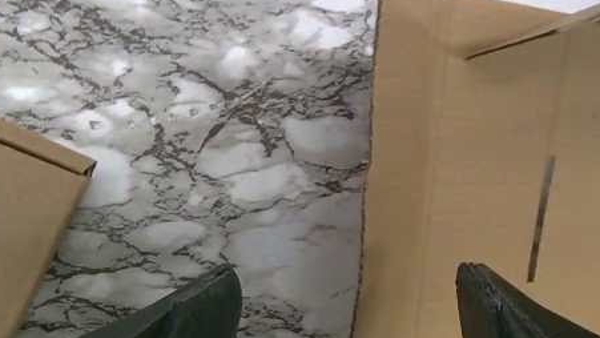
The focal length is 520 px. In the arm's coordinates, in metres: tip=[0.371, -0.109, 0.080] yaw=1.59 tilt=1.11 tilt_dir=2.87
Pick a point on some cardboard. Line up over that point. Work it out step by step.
Cardboard: at (598, 153)
Spot straight below the gripper: (269, 281)
Offset right in the image ≈ 0.140 m
Offset up in the image ≈ 0.058 m
Image right, in the arm's axes = (cos(yaw), sin(yaw)) = (cos(1.59), sin(1.59)) = (-0.019, 1.000)
Image up, in the arm's axes = (-sin(yaw), cos(yaw)) = (-1.000, -0.019)
Move = offset right · image right + offset up · image up = 0.140 · (-0.019, 1.000) + 0.058 · (-1.000, -0.019) = (-0.061, 0.139) m
Goal = tip + move = (0.371, -0.109) + (-0.061, 0.139) = (0.310, 0.030) m
Distance to move = √((-0.061)² + 0.139²) = 0.152 m
Lined up already (within 0.02 m)? 0.152 ≥ 0.02, so no
